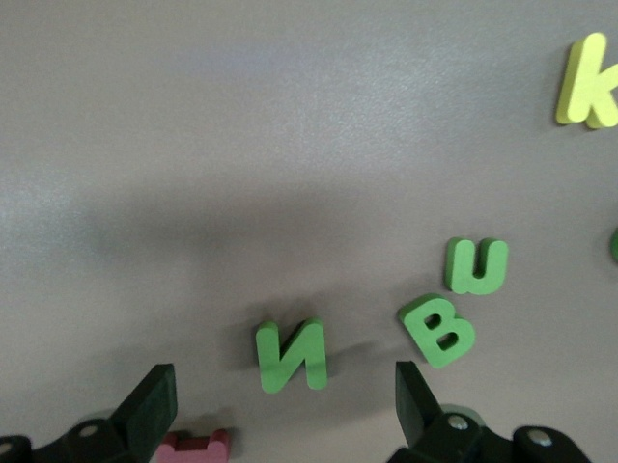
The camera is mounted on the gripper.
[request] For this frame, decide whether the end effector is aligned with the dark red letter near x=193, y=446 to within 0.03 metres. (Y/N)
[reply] N
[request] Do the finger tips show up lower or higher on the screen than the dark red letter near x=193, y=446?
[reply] higher
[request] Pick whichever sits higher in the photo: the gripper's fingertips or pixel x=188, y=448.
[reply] the gripper's fingertips
